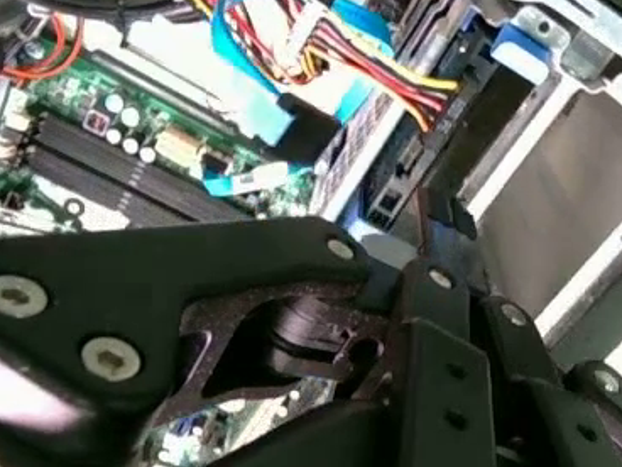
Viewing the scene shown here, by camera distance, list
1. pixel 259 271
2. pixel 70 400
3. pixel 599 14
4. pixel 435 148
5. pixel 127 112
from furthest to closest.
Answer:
pixel 127 112
pixel 435 148
pixel 599 14
pixel 259 271
pixel 70 400

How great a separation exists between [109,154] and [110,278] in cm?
29.0

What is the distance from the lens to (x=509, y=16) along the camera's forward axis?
0.18 metres

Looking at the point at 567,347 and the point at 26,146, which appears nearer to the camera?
the point at 567,347

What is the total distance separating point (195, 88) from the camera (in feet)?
1.17

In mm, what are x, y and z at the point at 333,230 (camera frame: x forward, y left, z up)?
(120, -4, 0)

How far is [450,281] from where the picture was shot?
0.12m

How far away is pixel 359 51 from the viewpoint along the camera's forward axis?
0.627 feet

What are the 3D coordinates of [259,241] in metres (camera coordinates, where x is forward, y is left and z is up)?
(0.106, 0.008, -0.001)

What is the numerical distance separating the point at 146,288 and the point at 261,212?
28.5 centimetres

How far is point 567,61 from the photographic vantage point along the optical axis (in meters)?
0.19

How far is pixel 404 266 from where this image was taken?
0.411 feet

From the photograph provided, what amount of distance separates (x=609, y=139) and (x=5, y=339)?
0.26m

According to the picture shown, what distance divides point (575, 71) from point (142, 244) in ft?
0.49

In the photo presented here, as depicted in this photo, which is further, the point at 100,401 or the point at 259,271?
the point at 259,271

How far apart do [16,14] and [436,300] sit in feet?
0.87

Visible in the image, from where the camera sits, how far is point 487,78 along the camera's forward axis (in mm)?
195

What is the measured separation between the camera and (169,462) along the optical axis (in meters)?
0.48

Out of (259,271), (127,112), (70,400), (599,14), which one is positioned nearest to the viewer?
(70,400)

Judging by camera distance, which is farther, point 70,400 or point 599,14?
point 599,14

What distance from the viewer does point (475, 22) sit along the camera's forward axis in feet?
0.65

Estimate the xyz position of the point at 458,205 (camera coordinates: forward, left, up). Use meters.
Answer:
(0.157, -0.035, 0.007)

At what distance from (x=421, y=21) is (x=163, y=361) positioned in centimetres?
20.8
